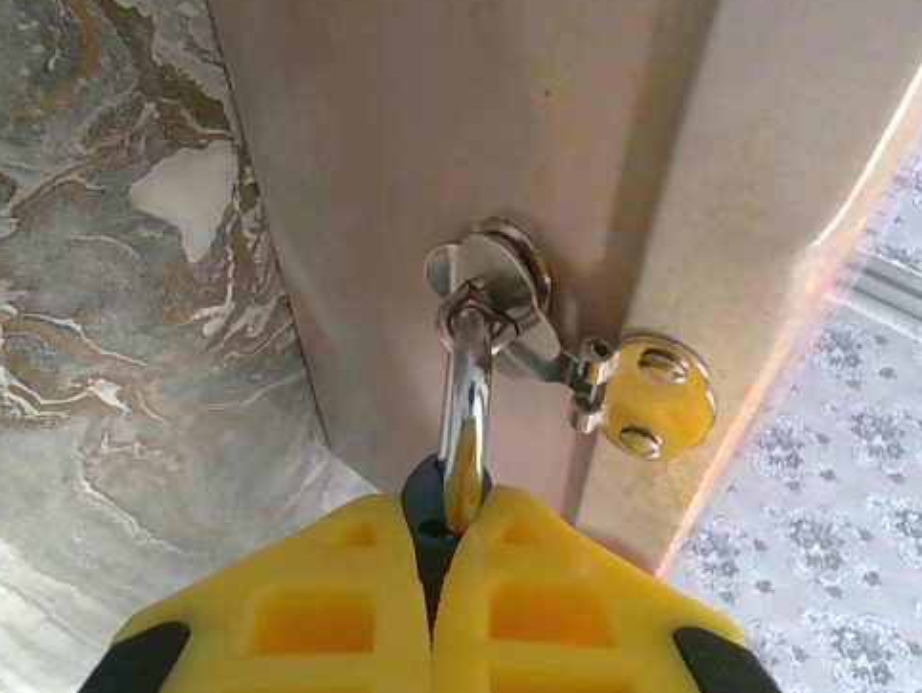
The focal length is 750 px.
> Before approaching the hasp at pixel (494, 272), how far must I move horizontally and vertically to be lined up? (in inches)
Right by 0.3 inches / up by 1.3 inches.
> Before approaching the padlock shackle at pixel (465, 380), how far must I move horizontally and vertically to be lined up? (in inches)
Right by 0.2 inches / up by 0.9 inches.
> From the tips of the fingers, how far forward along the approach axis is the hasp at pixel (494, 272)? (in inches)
0.3 inches.
